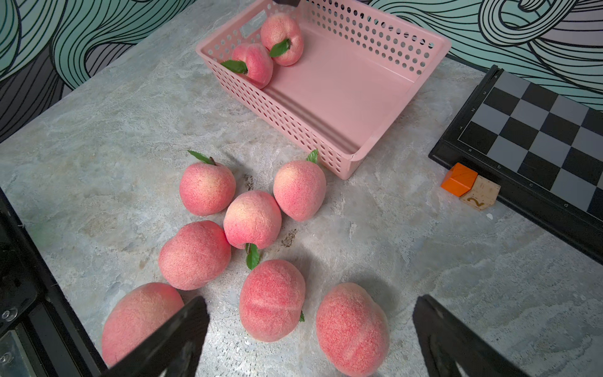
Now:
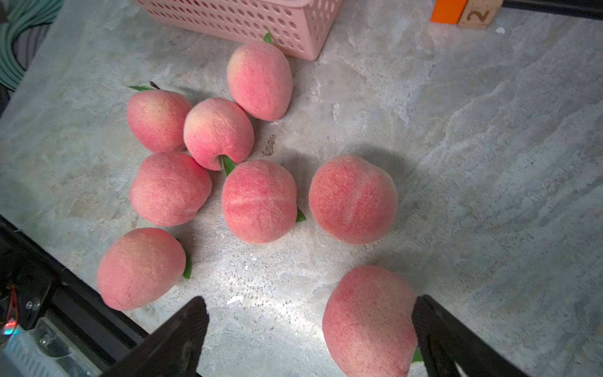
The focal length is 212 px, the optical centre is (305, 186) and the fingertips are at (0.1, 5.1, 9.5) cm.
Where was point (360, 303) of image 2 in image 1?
out of view
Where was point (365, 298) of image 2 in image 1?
out of view
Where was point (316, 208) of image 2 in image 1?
[323, 334]
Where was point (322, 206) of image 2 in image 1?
[329, 335]
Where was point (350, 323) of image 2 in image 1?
out of view
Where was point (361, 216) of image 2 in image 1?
[359, 358]
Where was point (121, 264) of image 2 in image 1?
[133, 323]
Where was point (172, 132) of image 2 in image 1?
[214, 204]
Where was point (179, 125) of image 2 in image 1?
[221, 200]
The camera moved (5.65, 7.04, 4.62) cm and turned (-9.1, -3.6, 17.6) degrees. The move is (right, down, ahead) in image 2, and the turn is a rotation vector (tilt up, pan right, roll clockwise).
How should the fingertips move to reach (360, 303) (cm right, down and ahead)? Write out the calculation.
Match in image 1: out of view, so can't triangulate
Depth ≈ 15.4 cm
Right of the camera ≈ 4.0 cm
Down from the camera ≈ 7.9 cm
From the fingertips = (right, down, depth) − fingertips = (4.0, 7.9, 15.4) − (0.1, 5.1, 9.5) = (3.9, 2.8, 5.9) cm
Would the fingertips close on that exact spot? no
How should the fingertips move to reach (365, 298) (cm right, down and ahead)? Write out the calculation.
Match in image 1: out of view, so can't triangulate
Depth ≈ 15.4 cm
Right of the camera ≈ 4.4 cm
Down from the camera ≈ 7.6 cm
From the fingertips = (right, down, depth) − fingertips = (4.4, 7.6, 15.4) − (0.1, 5.1, 9.5) = (4.3, 2.5, 5.9) cm
Would the fingertips close on that exact spot? no
